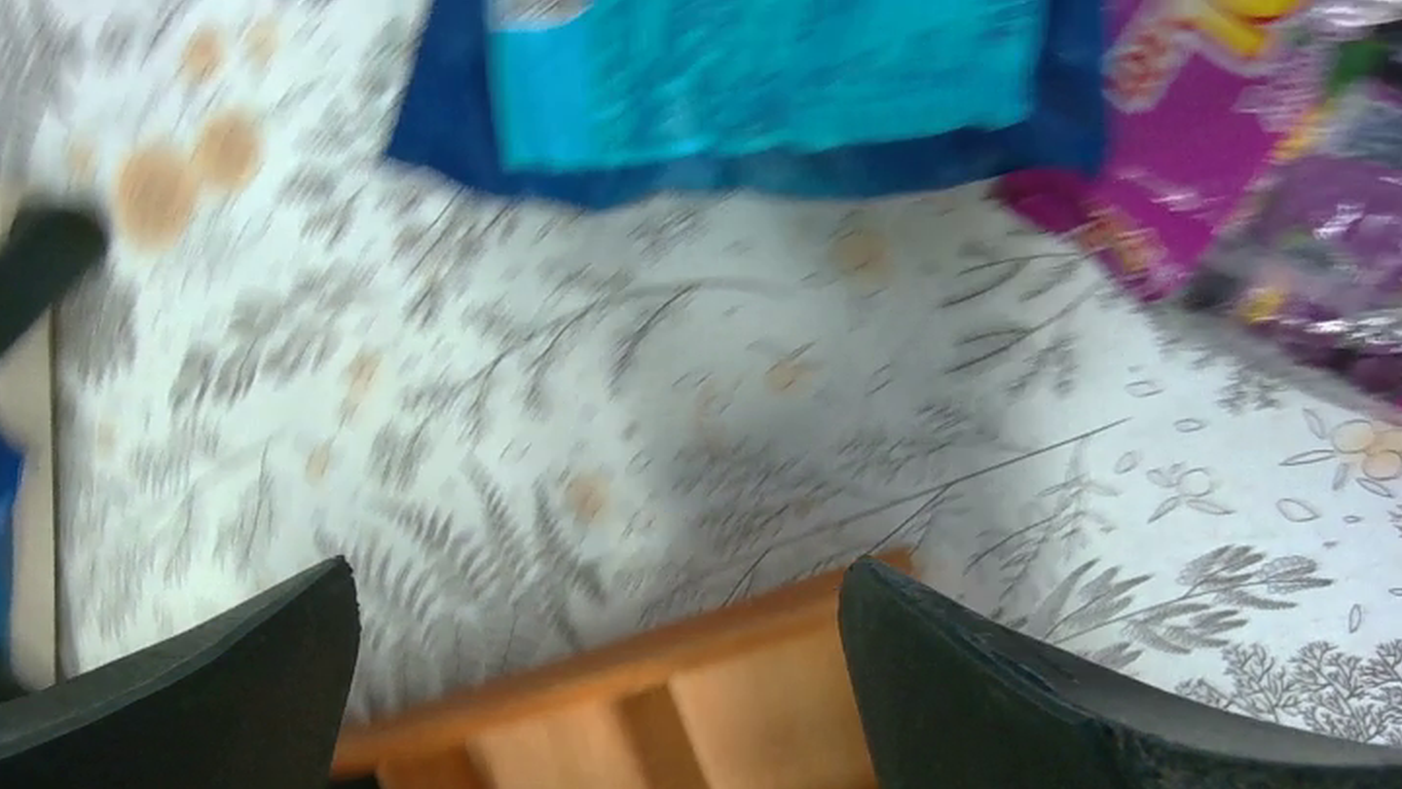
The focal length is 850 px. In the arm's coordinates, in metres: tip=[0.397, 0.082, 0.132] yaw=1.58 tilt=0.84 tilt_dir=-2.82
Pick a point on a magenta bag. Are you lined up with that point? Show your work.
Magenta bag: pixel (1216, 71)
Where the gripper would land if lowered straight down: (732, 498)
Error right in the image ≈ 0.114 m
Error up in the image ≈ 0.103 m
Image right, in the arm's axes = (cos(yaw), sin(yaw)) = (cos(1.58), sin(1.58)) = (-0.009, 1.000)
Image up, in the arm's axes = (-sin(yaw), cos(yaw)) = (-1.000, -0.009)
Move = error right × image right + error up × image up = 0.114 × (-0.009, 1.000) + 0.103 × (-1.000, -0.009) = (-0.104, 0.113) m
New position = tip + move = (0.397, 0.082) + (-0.104, 0.113) = (0.293, 0.195) m
Distance to move = √((-0.104)² + 0.113²) = 0.154 m
Lined up (within 0.02 m)? 0.154 ≥ 0.02, so no
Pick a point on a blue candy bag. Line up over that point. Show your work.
Blue candy bag: pixel (441, 139)
Where the gripper would land if lowered straight down: (732, 498)
Error right in the image ≈ -0.081 m
Error up in the image ≈ 0.109 m
Image right, in the arm's axes = (cos(yaw), sin(yaw)) = (cos(1.58), sin(1.58)) = (-0.009, 1.000)
Image up, in the arm's axes = (-sin(yaw), cos(yaw)) = (-1.000, -0.009)
Move = error right × image right + error up × image up = -0.081 × (-0.009, 1.000) + 0.109 × (-1.000, -0.009) = (-0.108, -0.082) m
New position = tip + move = (0.397, 0.082) + (-0.108, -0.082) = (0.289, 0.000) m
Distance to move = √((-0.108)² + (-0.082)²) = 0.136 m
Lined up already (within 0.02 m)? 0.136 ≥ 0.02, so no
